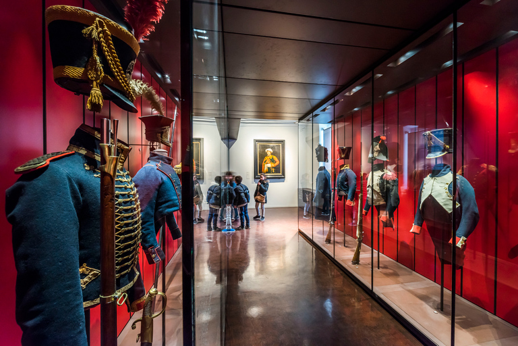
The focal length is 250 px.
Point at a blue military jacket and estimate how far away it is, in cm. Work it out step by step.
Pixel: (157, 201)
Opposite edges: (156, 262), (158, 154)
Apparent span = √((158 − 156)² + (262 − 154)²) = 108 px
Physical span ≈ 62.0 cm
Depth = focal length × physical span ÷ apparent span = 250 × 62.0 ÷ 108 = 143.5 cm
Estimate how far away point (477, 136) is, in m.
2.13
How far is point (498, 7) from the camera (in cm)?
195.8
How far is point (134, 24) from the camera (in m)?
1.06
